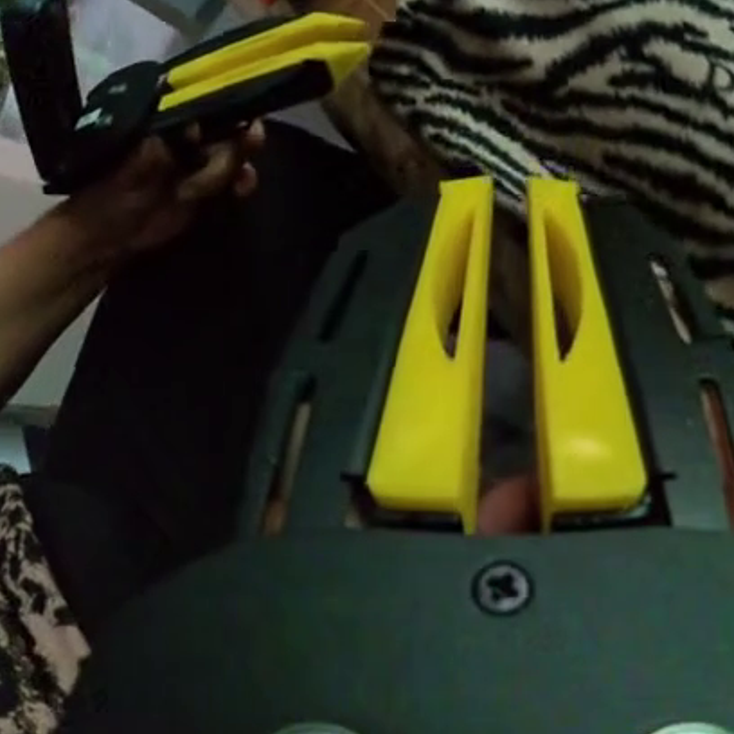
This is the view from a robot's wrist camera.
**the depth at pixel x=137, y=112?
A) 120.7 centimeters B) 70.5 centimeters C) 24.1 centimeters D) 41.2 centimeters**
C

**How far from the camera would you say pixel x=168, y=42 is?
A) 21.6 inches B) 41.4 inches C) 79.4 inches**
C

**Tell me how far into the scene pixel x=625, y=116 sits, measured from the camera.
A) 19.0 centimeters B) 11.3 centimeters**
A

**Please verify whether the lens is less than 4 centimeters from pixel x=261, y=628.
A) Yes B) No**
B

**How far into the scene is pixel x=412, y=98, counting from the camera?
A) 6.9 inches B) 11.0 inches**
B

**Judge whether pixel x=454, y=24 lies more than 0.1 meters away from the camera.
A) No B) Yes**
B

